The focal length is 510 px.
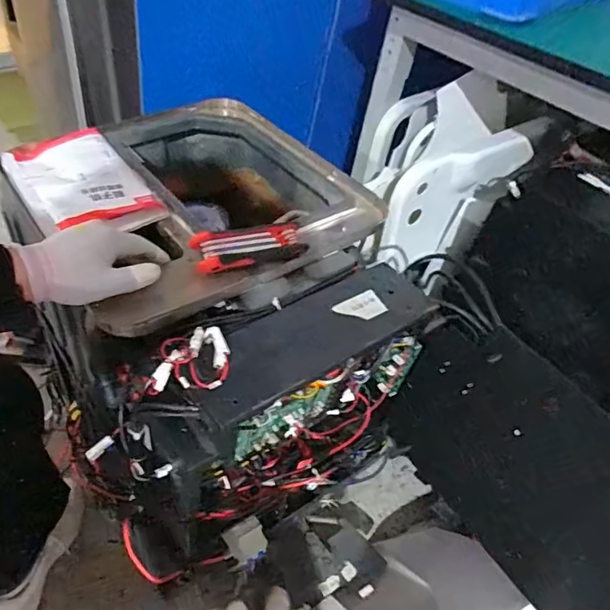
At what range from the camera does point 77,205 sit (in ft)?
1.77

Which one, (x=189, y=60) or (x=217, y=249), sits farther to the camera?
(x=189, y=60)

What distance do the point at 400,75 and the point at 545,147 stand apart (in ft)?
0.93

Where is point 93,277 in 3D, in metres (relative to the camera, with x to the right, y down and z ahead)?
(-0.200, -0.026, 0.448)

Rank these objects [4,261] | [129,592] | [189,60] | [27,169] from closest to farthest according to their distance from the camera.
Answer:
[4,261]
[27,169]
[129,592]
[189,60]

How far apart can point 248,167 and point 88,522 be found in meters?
0.67

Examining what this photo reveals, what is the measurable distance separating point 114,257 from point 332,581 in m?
0.65

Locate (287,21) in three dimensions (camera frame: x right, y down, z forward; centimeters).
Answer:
(-4.7, -61.6, 112.6)

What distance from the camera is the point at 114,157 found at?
0.61 meters

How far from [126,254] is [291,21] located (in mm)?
869

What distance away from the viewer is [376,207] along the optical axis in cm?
65.7

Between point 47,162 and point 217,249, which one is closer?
point 217,249

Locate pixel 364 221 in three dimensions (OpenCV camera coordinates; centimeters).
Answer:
(6.7, -10.0, 63.3)

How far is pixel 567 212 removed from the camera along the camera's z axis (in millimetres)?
791

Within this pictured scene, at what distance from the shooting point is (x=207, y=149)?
0.80 m

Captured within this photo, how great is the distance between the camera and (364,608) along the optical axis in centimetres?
81.4

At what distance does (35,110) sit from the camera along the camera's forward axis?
75.90 inches

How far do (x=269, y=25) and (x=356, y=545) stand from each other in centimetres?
107.8

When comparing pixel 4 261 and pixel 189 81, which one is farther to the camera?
pixel 189 81

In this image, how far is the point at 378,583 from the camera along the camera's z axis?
838 mm

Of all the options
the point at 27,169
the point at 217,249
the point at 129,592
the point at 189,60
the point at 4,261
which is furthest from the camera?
the point at 189,60

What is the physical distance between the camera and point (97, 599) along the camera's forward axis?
2.563ft

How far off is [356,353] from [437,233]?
558 mm
